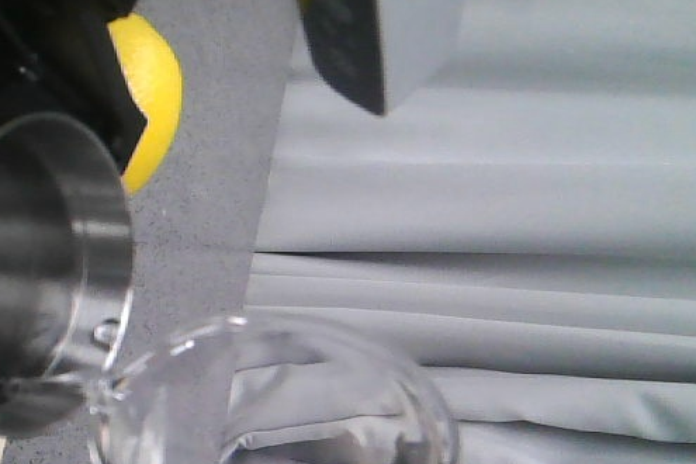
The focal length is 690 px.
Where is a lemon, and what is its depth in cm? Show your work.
Pixel: (149, 63)
Edge pixels: (142, 17), (156, 167)
Span in pixels = √((156 - 142)² + (167 - 17)²) = 151 px
Physical span ≈ 5.9 cm
Depth = focal length × physical span / span in pixels = 690 × 5.9 / 151 = 27.0 cm
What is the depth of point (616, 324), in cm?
55.3
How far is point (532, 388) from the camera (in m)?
0.549
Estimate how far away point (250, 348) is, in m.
0.112
